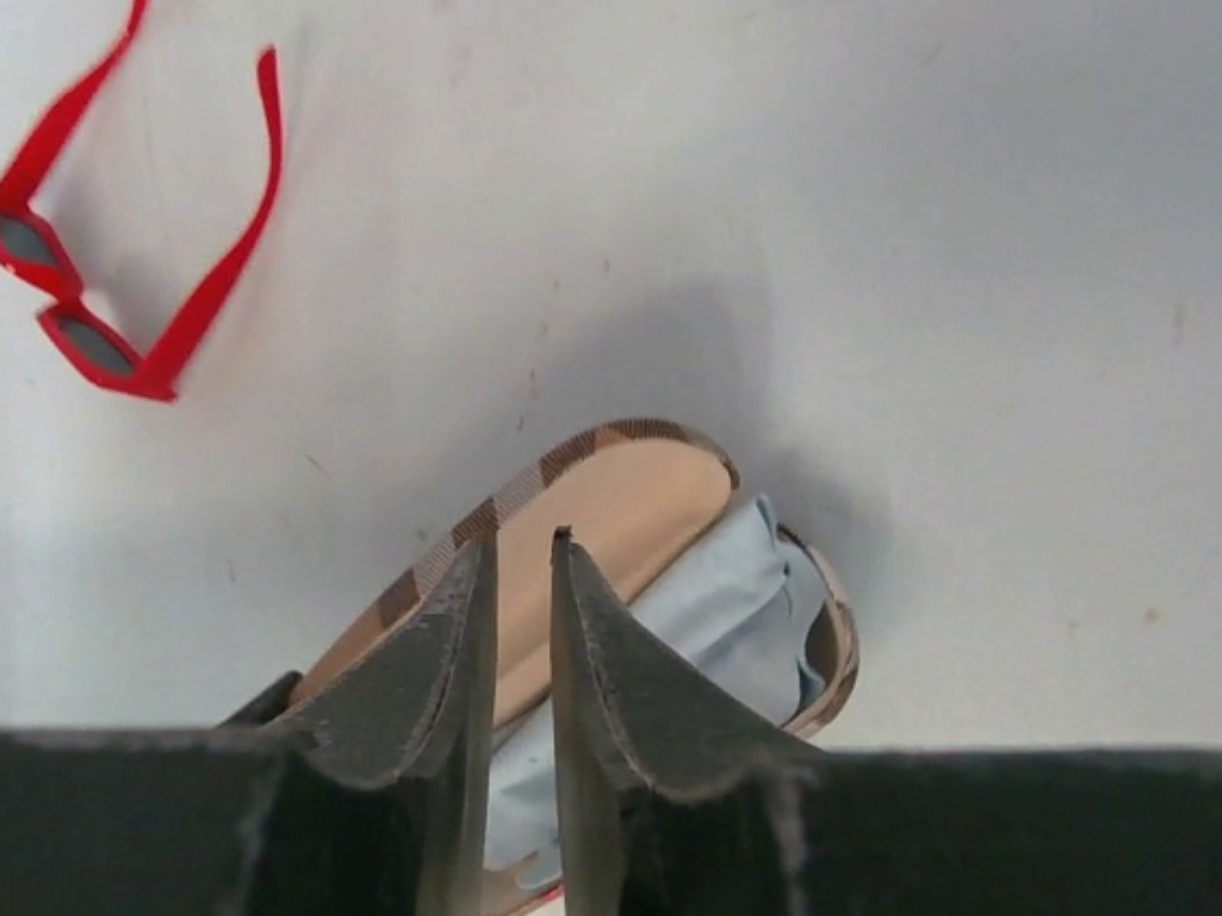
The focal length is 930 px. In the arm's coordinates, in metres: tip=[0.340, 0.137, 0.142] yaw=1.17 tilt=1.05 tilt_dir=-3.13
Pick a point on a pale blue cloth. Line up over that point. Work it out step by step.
Pale blue cloth: at (736, 600)
Spot straight below the gripper: (768, 528)
Offset right in the image ≈ -0.009 m
Offset up in the image ≈ -0.019 m
Image right, in the arm's axes = (cos(yaw), sin(yaw)) = (cos(1.17), sin(1.17)) = (0.390, 0.921)
Image up, in the arm's axes = (-sin(yaw), cos(yaw)) = (-0.921, 0.390)
Move = offset right × image right + offset up × image up = -0.009 × (0.390, 0.921) + (-0.019) × (-0.921, 0.390) = (0.014, -0.016) m
Goal = tip + move = (0.340, 0.137) + (0.014, -0.016) = (0.354, 0.121) m
Length of the move = √(0.014² + (-0.016)²) = 0.021 m
Lined up before moving (within 0.02 m)? 0.021 ≥ 0.02, so no
